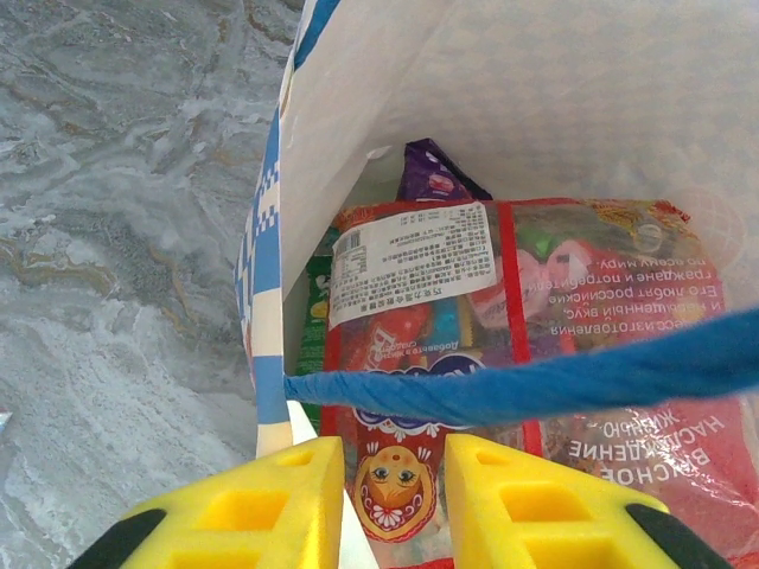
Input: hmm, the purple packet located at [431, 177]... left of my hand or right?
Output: right
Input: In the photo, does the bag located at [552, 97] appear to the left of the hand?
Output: Nope.
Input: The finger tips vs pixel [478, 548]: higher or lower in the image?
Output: Higher.
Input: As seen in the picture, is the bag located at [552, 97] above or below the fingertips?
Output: Above.
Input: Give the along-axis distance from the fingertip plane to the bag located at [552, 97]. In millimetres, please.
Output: 205
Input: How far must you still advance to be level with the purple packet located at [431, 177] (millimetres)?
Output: 252
